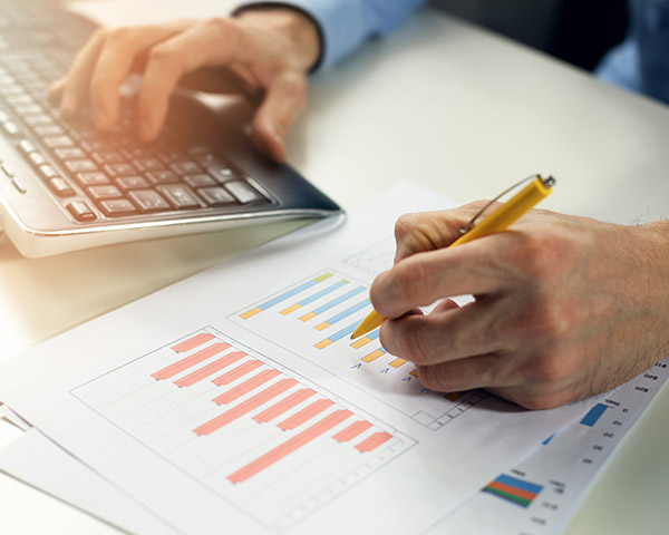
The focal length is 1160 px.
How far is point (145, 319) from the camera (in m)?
0.617
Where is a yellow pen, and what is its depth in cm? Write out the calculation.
Location: (483, 229)
Edges: (351, 336), (552, 177)
Apparent span = sqrt((552 - 351)^2 + (336 - 177)^2) = 256 px
Physical span: about 11.5 cm
Depth = focal length * physical span / apparent span = 1160 * 11.5 / 256 = 52.1 cm
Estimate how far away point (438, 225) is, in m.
0.570
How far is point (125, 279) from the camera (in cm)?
65.7
